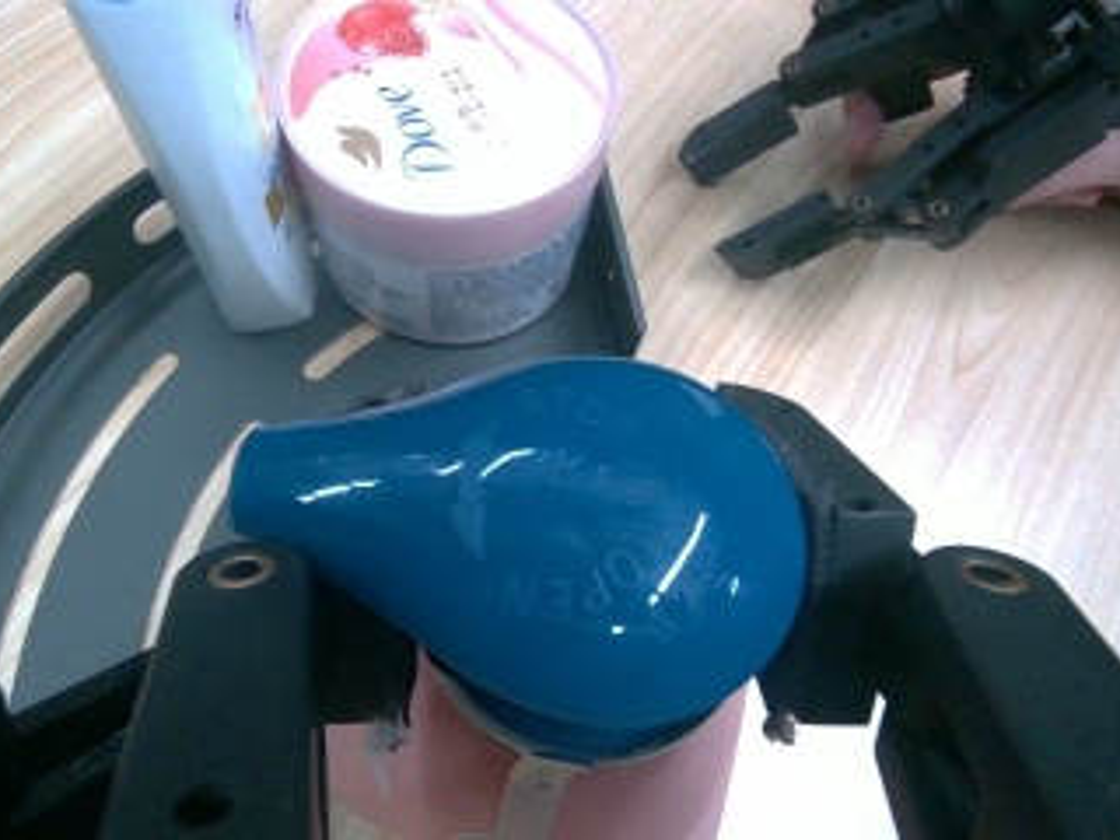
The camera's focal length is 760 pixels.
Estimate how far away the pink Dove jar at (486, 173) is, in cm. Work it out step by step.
Real span ≈ 8.2 cm
Endpoints: (295, 173), (600, 173)
Span in the image = 600 − 295 = 305 px
Depth = focal length × real span / span in the image = 760 × 8.2 / 305 = 20.4 cm
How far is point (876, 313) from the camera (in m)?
0.28
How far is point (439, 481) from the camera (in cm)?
7.7
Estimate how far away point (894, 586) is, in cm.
7.8
